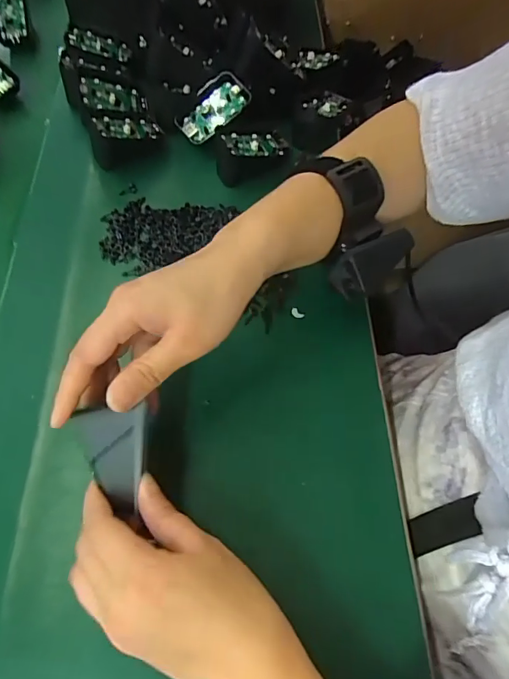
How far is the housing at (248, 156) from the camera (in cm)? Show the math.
Edge pixels: (215, 150), (290, 150)
Real size ~ 7.0 cm
Apparent size = 290 - 215 = 75 px
Focal length ~ 440 px
Depth = focal length * real size / apparent size = 440 * 7.0 / 75 = 41.1 cm
